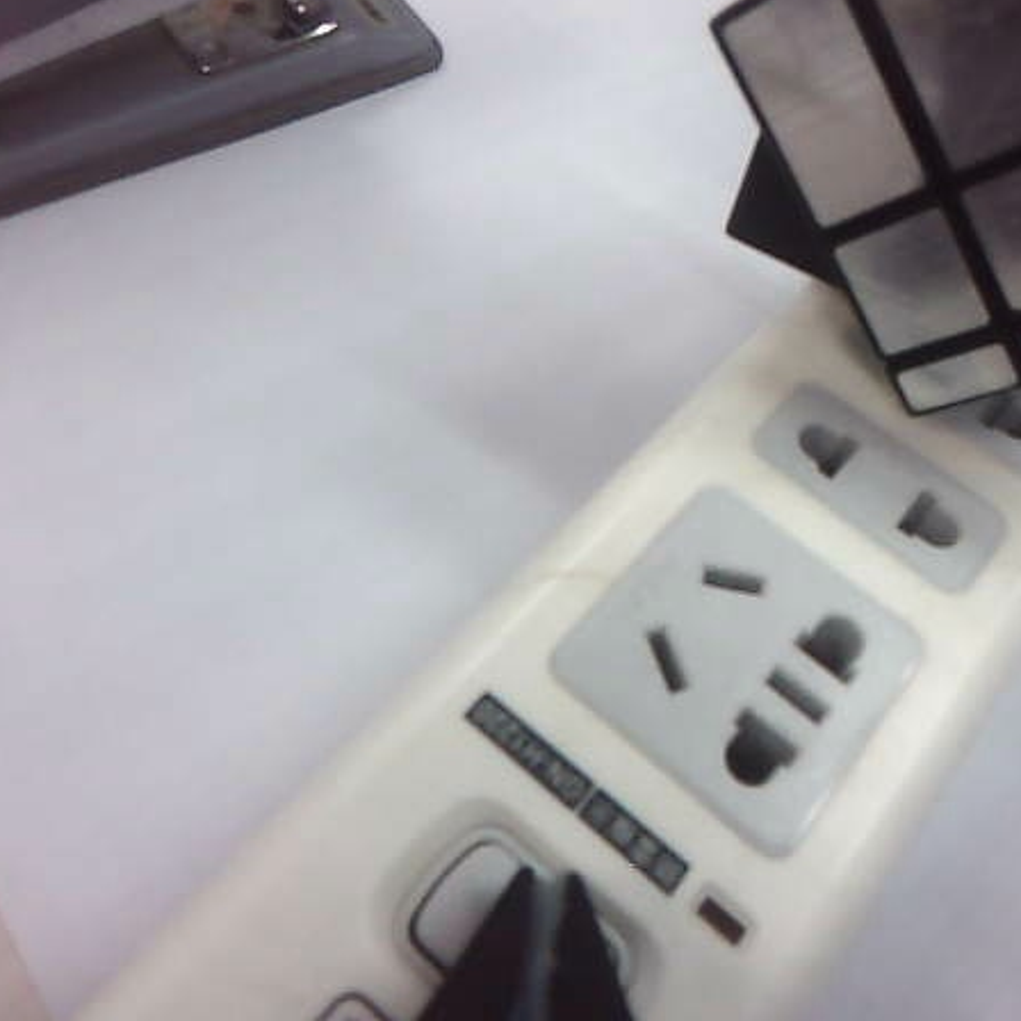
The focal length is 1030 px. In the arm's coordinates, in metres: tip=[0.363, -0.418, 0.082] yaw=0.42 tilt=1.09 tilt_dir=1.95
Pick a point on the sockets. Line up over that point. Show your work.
Sockets: at (741, 666)
Going straight down, the gripper lands at: (537, 971)
Error right in the image ≈ 0.021 m
Error up in the image ≈ 0.028 m
Image right, in the arm's axes = (cos(yaw), sin(yaw)) = (cos(0.42), sin(0.42)) = (0.913, 0.408)
Image up, in the arm's axes = (-sin(yaw), cos(yaw)) = (-0.408, 0.913)
Move = error right * image right + error up * image up = 0.021 * (0.913, 0.408) + 0.028 * (-0.408, 0.913) = (0.008, 0.034) m
Target = tip + move = (0.363, -0.418) + (0.008, 0.034) = (0.371, -0.384) m
Distance to move = sqrt(0.008^2 + 0.034^2) = 0.035 m
Lined up before the move (within 0.02 m)? 0.035 >= 0.02, so no
